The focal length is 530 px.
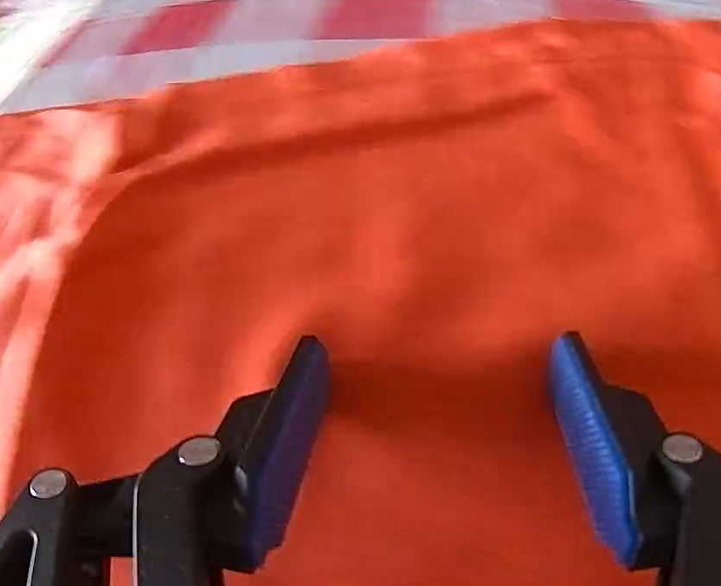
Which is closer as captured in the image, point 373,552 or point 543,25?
point 373,552

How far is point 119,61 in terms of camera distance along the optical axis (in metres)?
0.23

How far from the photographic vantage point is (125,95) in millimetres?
213

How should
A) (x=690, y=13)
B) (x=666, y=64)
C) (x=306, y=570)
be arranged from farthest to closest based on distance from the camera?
(x=690, y=13) → (x=666, y=64) → (x=306, y=570)

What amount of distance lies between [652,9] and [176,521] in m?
0.28

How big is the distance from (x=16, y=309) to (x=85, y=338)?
34 mm

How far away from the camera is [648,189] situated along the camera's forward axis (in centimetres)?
14.0

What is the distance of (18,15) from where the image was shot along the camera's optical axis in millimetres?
646

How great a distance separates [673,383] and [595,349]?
21 millimetres

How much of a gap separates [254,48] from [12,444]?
187 millimetres

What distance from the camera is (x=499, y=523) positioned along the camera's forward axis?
0.335ft

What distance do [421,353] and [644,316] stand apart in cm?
5.7

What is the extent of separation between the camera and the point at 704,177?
0.450 feet

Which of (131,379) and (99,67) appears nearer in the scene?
(131,379)

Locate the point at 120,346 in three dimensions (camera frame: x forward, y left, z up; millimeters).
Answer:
(138, 67, -16)

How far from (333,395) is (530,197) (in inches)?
3.10

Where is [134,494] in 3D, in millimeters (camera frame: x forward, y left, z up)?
(69, 33, -30)

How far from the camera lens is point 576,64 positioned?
167 millimetres

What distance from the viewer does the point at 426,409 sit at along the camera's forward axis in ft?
0.39

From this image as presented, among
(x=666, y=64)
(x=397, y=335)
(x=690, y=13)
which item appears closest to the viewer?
(x=397, y=335)

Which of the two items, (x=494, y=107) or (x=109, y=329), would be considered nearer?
(x=109, y=329)

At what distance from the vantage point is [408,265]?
0.464ft

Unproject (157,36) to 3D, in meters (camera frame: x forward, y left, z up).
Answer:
(0.243, 0.112, 0.128)
